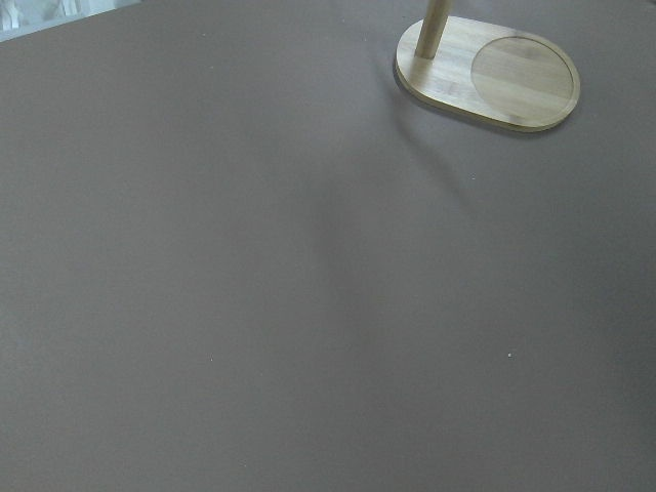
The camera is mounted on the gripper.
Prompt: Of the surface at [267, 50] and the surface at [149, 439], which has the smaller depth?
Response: The surface at [149, 439]

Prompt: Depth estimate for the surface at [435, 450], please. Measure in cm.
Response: Roughly 42.4 cm

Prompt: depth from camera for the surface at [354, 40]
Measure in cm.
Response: Roughly 57.6 cm

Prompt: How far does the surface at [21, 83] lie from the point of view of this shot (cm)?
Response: Roughly 53.9 cm

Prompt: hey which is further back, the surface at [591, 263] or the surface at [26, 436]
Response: The surface at [591, 263]

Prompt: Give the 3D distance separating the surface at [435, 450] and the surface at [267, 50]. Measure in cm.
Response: Roughly 46.9 cm

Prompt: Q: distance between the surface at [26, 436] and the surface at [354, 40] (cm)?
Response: Roughly 53.5 cm

